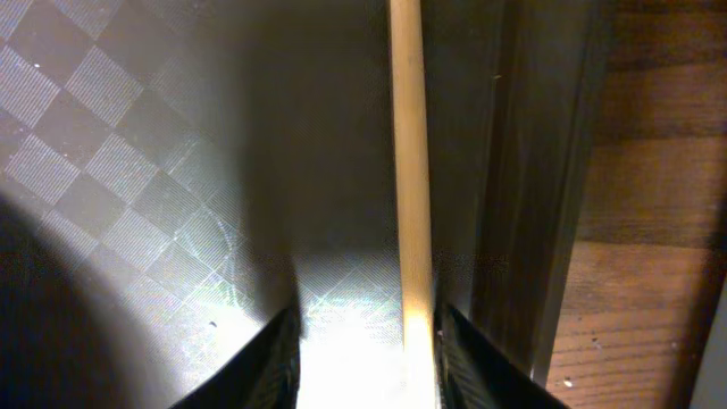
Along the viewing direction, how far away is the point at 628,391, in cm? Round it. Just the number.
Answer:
11
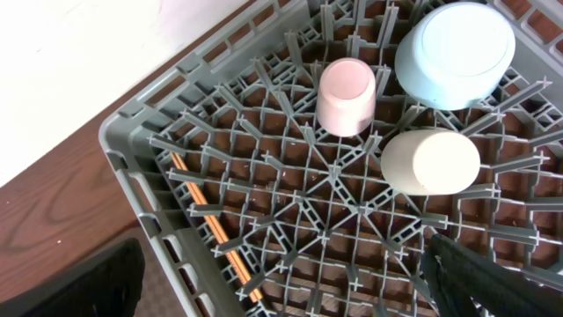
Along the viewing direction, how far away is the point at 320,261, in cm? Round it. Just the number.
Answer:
36
